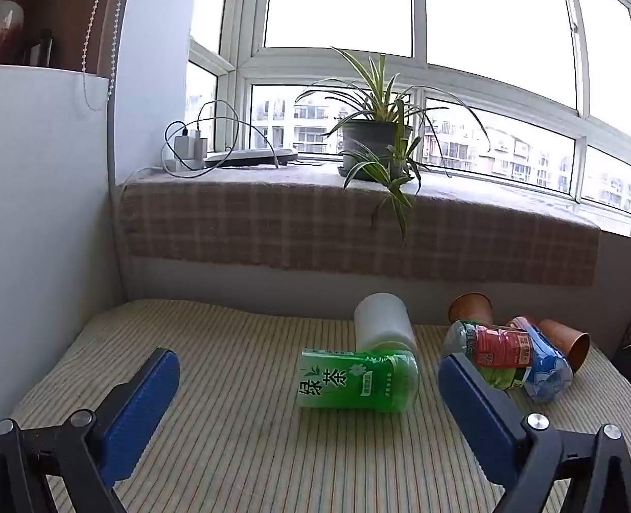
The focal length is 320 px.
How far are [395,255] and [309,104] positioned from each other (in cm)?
90.4

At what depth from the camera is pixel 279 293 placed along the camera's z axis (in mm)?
509

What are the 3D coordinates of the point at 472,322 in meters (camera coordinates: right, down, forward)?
(0.178, 0.074, 0.320)

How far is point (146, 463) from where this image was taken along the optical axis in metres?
0.202

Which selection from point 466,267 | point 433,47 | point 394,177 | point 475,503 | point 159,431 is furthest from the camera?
point 433,47

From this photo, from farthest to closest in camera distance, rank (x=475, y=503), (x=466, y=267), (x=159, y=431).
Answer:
(x=466, y=267)
(x=159, y=431)
(x=475, y=503)

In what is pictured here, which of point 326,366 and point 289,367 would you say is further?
point 289,367

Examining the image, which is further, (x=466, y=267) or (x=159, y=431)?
(x=466, y=267)

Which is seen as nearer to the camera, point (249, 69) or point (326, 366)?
point (326, 366)

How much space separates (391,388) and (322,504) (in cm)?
12.3

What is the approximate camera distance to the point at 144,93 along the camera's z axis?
0.500 meters

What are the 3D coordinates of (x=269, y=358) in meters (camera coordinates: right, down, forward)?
(-0.057, 0.126, 0.373)

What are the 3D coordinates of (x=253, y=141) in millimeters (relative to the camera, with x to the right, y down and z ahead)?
(-242, -452, 1166)

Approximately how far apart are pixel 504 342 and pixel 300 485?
0.254 metres

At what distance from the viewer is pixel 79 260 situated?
395 mm

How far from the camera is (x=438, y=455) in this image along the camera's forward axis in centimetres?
23.9

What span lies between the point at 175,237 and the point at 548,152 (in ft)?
5.007

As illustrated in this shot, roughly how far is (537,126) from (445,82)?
49.5cm

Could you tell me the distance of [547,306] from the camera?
0.495 meters

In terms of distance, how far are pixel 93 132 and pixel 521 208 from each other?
723mm

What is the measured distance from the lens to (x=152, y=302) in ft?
1.533

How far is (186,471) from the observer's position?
0.205m

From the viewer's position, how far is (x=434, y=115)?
110.7 centimetres
